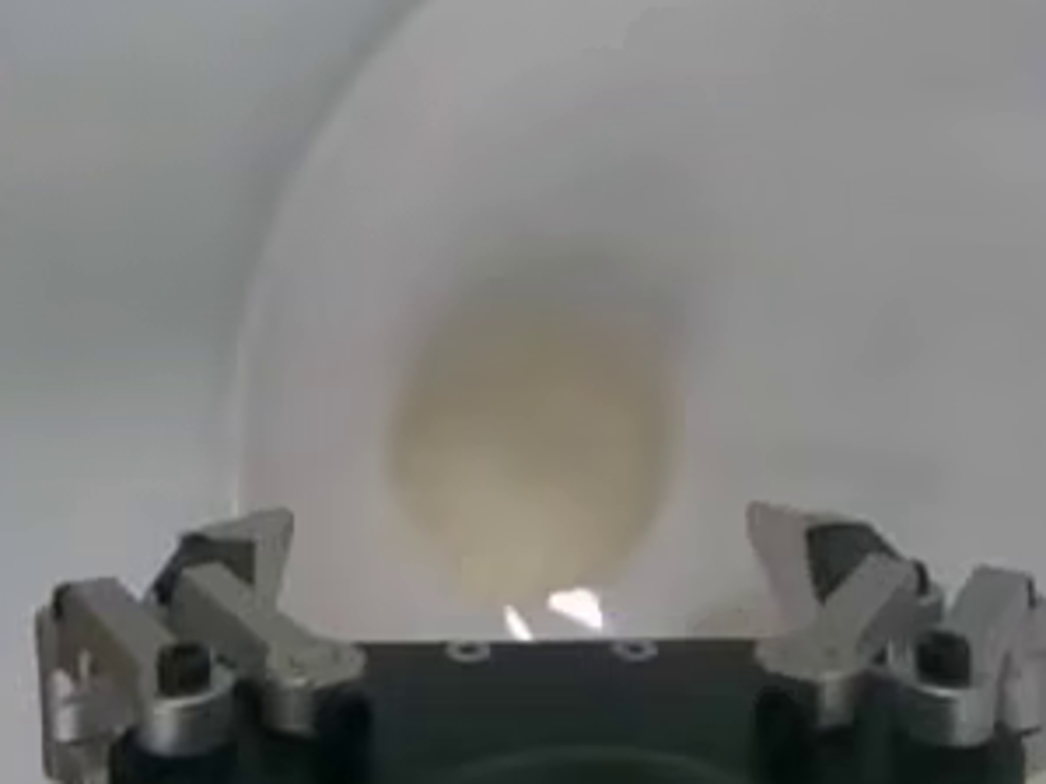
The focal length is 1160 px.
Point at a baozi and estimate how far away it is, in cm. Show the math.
Position in the image: (533, 442)
Edge pixels: (482, 597), (577, 311)
Size in the image = √((577 - 482)² + (597 - 311)²) = 301 px
Real size ≈ 8.5 cm
Depth = focal length × real size / size in the image = 1160 × 8.5 / 301 = 32.8 cm
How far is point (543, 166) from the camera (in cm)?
32.2
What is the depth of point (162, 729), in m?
0.142
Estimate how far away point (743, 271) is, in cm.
33.1
